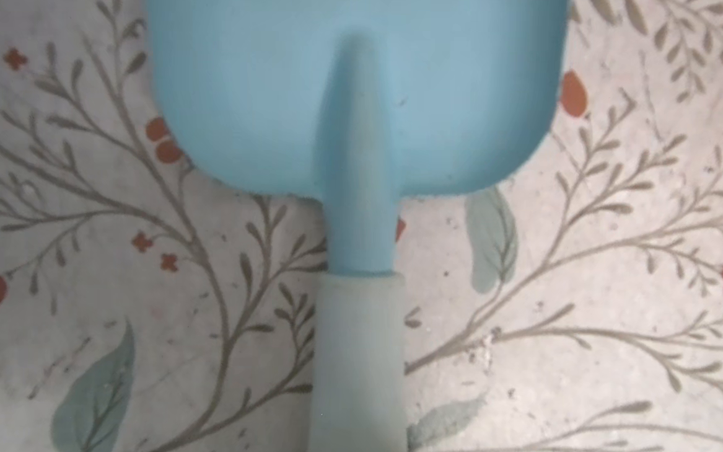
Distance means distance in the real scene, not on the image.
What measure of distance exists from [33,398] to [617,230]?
13.5 cm

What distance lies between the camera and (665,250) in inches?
3.97

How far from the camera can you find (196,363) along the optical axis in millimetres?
87

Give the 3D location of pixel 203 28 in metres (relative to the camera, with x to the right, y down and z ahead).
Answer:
(-0.031, -0.036, 0.084)

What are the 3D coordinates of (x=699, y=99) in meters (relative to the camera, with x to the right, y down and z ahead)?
(0.076, -0.026, 0.099)

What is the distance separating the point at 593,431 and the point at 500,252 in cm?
4.9

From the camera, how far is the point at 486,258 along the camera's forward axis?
0.095 meters

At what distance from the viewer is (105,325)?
0.085m

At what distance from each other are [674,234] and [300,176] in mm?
88

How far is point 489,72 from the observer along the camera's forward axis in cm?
9.0

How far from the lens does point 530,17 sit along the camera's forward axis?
90 mm

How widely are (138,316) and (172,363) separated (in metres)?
0.012

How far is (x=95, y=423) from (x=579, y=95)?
0.125 m

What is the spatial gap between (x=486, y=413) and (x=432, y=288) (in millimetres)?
32

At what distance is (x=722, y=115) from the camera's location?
10.0 centimetres

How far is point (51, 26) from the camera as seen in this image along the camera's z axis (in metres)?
0.081

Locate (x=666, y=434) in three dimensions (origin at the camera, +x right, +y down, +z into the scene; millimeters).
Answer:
(76, 49, 102)

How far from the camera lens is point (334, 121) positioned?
0.282ft
